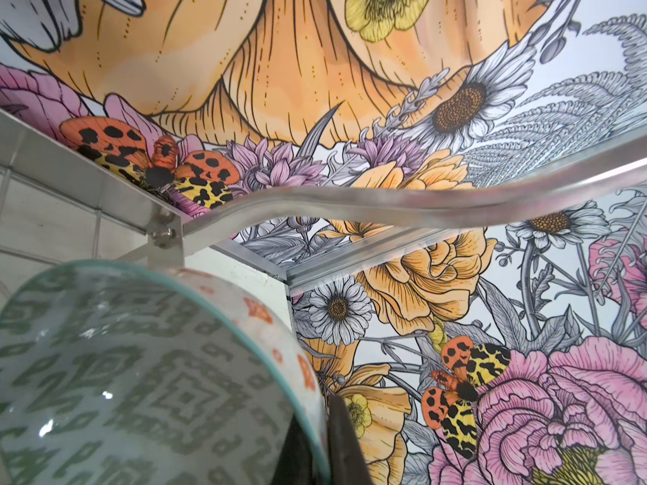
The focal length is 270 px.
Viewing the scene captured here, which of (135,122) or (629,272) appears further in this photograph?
(629,272)

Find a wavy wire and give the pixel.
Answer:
(318, 202)

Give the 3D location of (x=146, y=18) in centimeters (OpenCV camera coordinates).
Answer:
(-10.4, -12.3, 16.6)

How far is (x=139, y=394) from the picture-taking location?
0.12 m

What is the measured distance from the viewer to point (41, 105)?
190 mm

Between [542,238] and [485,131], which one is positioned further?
[542,238]

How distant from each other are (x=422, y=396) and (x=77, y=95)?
50.3 cm

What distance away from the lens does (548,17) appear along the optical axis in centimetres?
23.1

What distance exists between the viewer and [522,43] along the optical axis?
0.24m

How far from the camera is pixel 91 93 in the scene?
191 millimetres

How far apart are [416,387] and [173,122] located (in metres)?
0.45

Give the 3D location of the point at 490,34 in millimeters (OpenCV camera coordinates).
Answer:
(134, -156, 229)

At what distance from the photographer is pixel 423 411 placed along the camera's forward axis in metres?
0.40

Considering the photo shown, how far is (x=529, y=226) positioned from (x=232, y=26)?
475 mm

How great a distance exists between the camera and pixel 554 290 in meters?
0.40

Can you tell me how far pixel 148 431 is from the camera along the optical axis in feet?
0.38

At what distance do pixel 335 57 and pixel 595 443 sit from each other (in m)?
0.51

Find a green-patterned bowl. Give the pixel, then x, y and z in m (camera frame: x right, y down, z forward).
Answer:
[129,377], at (-0.084, 0.055, 0.113)

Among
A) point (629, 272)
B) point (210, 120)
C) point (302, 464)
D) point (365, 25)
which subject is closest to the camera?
point (302, 464)
